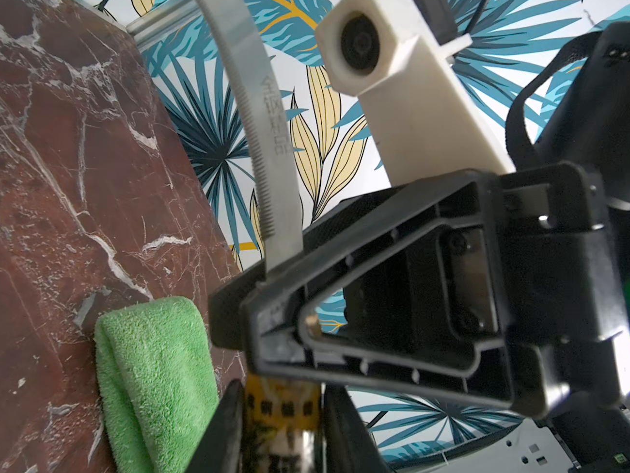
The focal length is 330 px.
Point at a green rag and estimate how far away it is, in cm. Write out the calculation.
Location: (157, 385)
Edges: (103, 408), (216, 388)
Apparent size = √((216 − 103)² + (408 − 388)²) = 115 px
Real size ≈ 9.0 cm
Depth = focal length × real size ÷ apparent size = 330 × 9.0 ÷ 115 = 25.8 cm
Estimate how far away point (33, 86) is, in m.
0.31
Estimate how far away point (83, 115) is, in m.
0.37
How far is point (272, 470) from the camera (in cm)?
7.5
